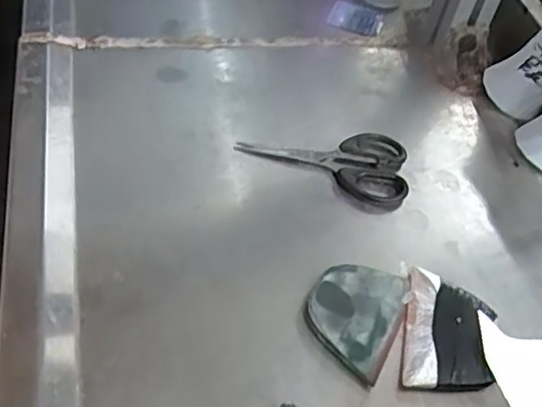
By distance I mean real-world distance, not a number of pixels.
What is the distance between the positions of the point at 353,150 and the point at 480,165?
112mm

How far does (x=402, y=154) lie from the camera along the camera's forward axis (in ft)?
1.661

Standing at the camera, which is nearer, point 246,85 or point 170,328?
point 170,328

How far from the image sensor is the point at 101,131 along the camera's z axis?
0.564 meters

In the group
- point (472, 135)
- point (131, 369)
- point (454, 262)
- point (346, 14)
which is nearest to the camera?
point (131, 369)

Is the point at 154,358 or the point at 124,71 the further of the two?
the point at 124,71

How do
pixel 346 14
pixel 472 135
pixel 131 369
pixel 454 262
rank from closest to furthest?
pixel 131 369 < pixel 454 262 < pixel 472 135 < pixel 346 14

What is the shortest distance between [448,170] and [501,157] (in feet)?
0.170

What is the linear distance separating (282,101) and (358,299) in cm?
21.3

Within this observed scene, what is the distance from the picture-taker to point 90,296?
0.382m

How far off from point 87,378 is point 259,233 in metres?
0.186

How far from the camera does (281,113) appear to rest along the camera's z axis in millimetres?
535

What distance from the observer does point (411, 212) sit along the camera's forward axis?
0.471 m

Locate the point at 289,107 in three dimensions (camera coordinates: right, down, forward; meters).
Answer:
(0.016, -0.085, 0.543)

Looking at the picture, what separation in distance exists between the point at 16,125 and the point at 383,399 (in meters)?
0.325

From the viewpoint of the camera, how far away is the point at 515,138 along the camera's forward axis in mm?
537

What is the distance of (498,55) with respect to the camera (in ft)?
1.955

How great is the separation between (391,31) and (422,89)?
0.079 metres

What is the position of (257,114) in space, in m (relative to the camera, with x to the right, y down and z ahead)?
(-0.012, -0.076, 0.525)

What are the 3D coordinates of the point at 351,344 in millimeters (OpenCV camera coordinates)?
(49, 86, 382)

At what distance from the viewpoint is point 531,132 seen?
0.532 m

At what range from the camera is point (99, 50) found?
0.550 metres

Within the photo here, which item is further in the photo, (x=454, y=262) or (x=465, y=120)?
(x=465, y=120)
